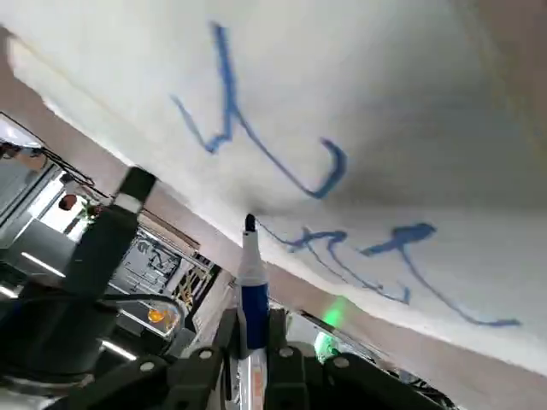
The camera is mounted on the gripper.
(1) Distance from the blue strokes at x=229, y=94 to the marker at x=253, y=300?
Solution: Straight line: 9.1 cm.
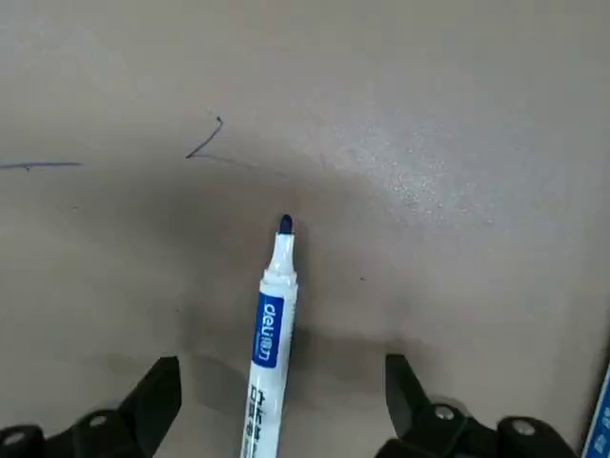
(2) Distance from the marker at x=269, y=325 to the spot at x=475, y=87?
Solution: Straight line: 11.9 cm.
